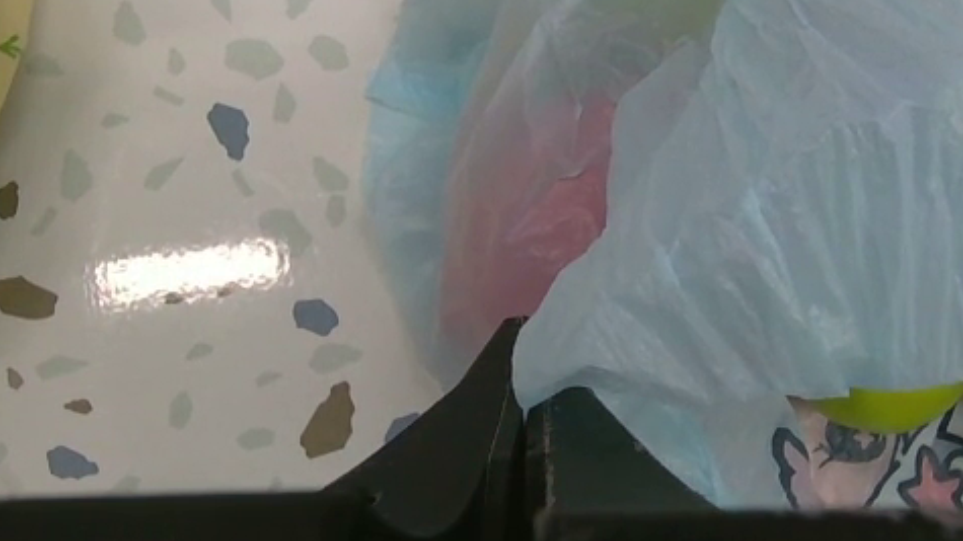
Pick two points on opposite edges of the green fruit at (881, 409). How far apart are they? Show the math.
Real span ≈ 4.6 cm
Opposite edges: (820, 412), (954, 407)
Apparent span = √((954 - 820)² + (412 - 407)²) = 134 px
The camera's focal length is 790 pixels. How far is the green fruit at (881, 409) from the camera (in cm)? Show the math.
Distance from the camera = focal length × real span / apparent span = 790 × 4.6 / 134 = 27.1 cm
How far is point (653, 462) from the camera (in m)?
0.083
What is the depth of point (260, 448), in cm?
26.1
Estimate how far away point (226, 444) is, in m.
0.259
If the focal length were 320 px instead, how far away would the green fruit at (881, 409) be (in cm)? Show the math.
Distance from the camera = focal length × real span / apparent span = 320 × 4.6 / 134 = 11.0 cm
